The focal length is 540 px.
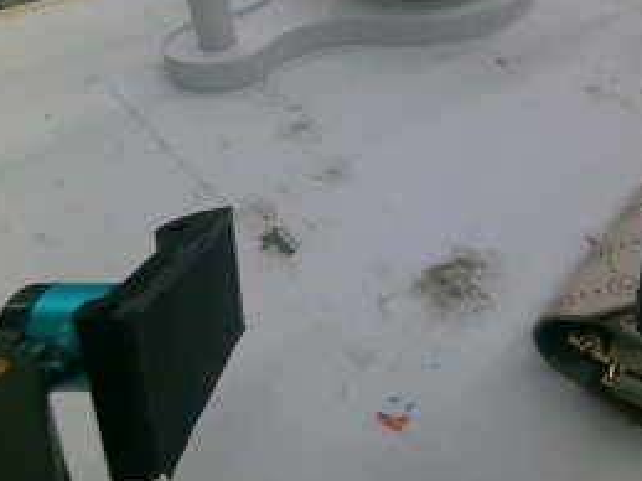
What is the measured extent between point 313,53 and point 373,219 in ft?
0.46

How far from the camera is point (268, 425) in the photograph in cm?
15.4

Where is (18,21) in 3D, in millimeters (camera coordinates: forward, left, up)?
(365, 190, 140)

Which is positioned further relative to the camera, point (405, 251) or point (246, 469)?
point (405, 251)

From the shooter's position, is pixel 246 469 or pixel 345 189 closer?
pixel 246 469

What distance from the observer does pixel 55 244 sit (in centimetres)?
21.5

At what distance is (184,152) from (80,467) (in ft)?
0.46

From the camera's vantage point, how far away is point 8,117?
0.28m

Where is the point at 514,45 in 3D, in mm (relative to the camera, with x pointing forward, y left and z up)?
(294, -110, 112)

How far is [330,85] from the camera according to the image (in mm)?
279

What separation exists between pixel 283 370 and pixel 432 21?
0.22 metres

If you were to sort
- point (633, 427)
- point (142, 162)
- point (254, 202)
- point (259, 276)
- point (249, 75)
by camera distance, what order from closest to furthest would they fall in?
point (633, 427)
point (259, 276)
point (254, 202)
point (142, 162)
point (249, 75)

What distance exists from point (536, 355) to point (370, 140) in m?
0.12

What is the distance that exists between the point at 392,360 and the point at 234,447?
0.05 metres

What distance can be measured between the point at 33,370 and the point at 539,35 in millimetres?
316

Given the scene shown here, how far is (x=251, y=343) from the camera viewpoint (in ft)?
0.57

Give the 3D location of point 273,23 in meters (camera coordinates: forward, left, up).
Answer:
(0.304, 0.025, 0.121)

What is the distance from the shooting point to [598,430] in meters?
0.14

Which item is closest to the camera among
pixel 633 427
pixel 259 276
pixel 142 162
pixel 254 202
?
pixel 633 427

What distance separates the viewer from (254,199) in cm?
22.1

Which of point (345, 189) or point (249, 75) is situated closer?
point (345, 189)

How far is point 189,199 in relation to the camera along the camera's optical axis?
0.23 m

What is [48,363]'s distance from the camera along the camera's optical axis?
0.08m
